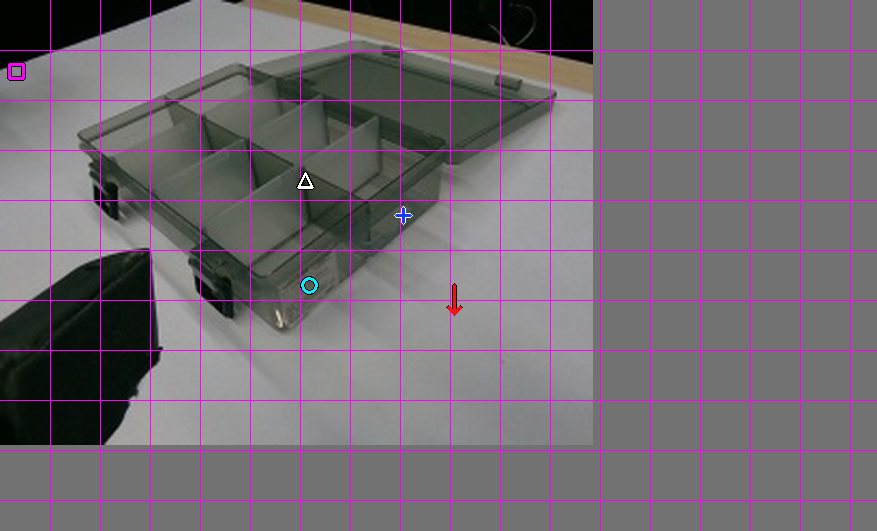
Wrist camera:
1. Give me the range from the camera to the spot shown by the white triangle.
about 24.8 centimetres
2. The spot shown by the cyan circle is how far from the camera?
about 21.0 centimetres
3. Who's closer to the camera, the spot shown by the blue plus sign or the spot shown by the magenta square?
the spot shown by the blue plus sign
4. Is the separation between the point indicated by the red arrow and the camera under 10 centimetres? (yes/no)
no
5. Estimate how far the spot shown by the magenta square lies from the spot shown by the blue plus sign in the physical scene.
about 52.4 centimetres
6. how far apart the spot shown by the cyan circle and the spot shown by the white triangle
about 6.3 centimetres
